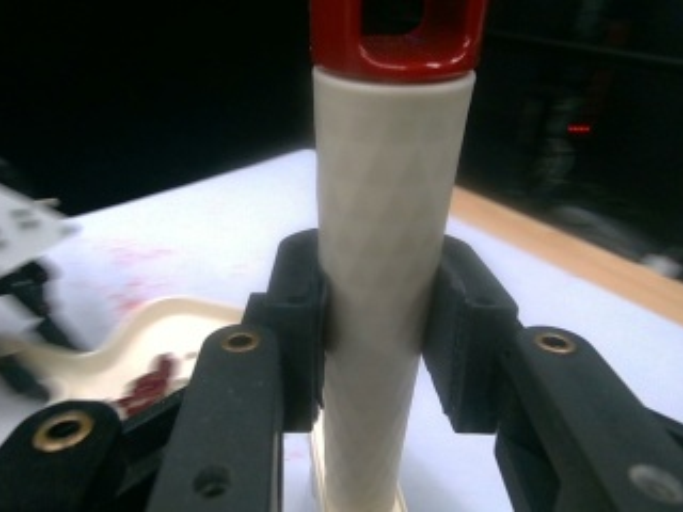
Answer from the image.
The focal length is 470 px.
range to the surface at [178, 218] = 49.5 centimeters
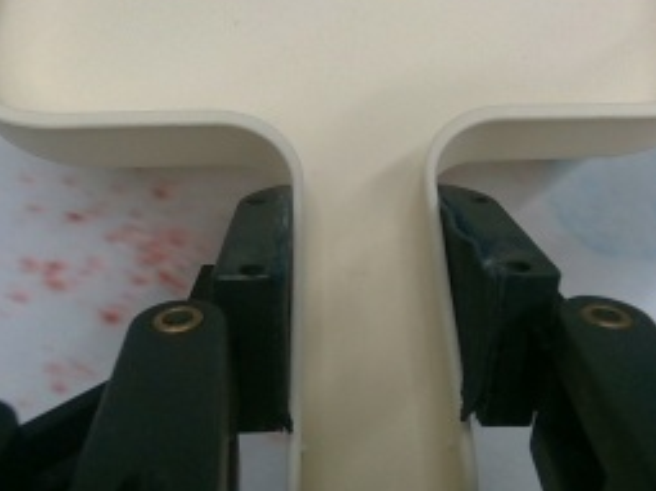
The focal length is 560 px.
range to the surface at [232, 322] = 7.3 centimeters
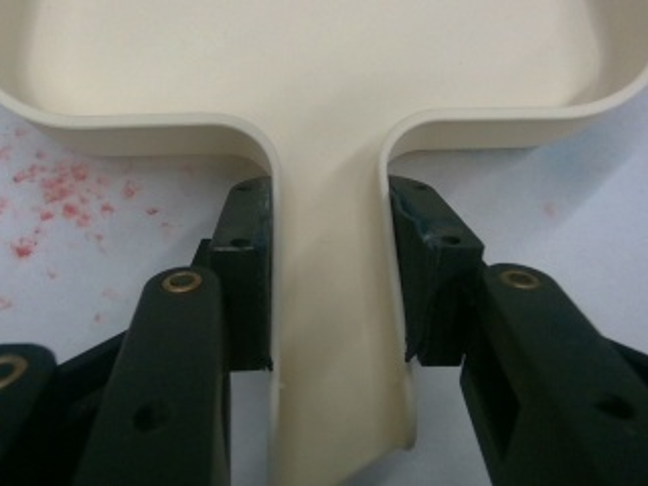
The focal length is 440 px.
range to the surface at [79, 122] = 8.9 centimeters
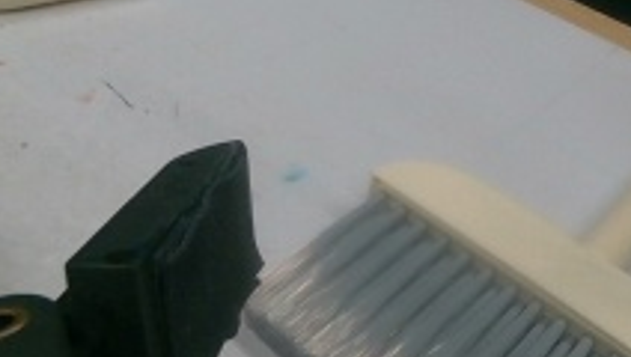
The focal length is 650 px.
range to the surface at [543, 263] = 23.4 centimeters
